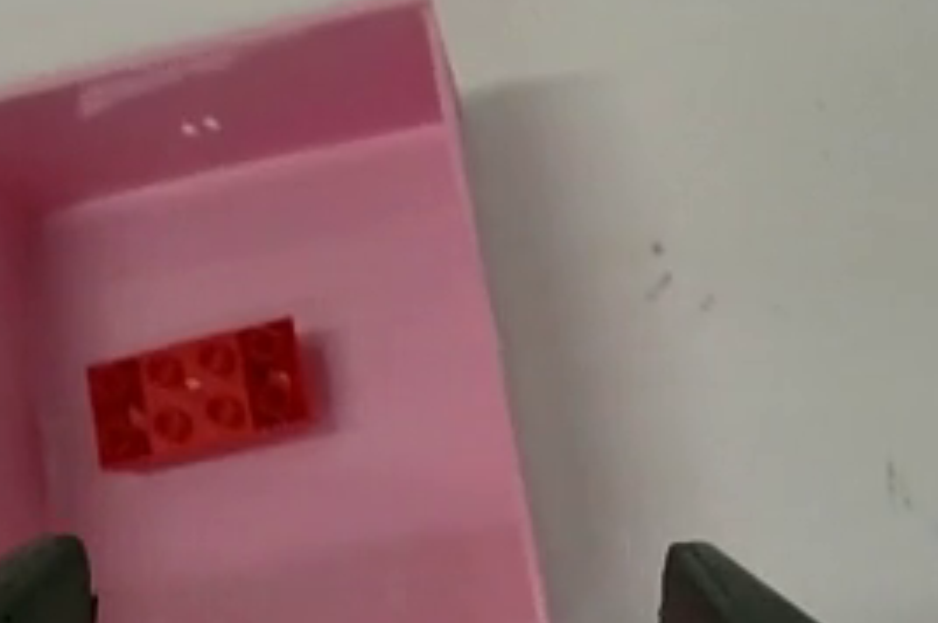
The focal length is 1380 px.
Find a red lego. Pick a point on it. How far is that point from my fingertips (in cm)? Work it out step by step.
Where the fingertips would meet: pixel (369, 572), depth ≈ 14.9 cm
Red lego: pixel (225, 390), depth ≈ 39.0 cm
Forward = object depth − fingertip depth = 39.0 − 14.9 = 24.1 cm
Right of the fingertips ≈ -5.0 cm
Down from the fingertips ≈ -2.1 cm
Distance = √(forward² + right² + down²) = √(24.1² + (-5.0)² + (-2.1)²) = 24.7 cm
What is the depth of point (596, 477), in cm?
39.1
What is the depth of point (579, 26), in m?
0.42
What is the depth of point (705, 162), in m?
0.41
